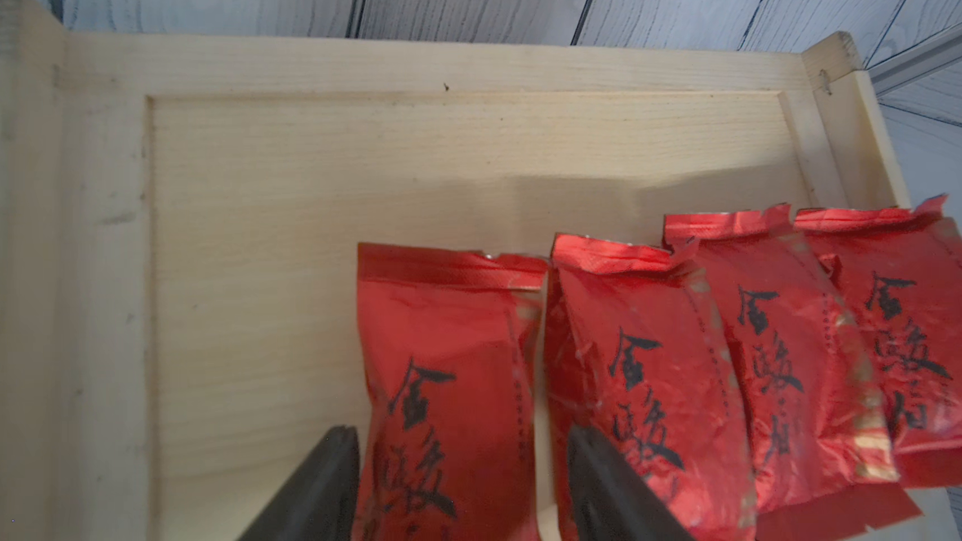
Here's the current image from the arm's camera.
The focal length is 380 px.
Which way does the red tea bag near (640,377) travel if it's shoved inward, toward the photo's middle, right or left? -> left
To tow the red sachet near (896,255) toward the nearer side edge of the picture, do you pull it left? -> no
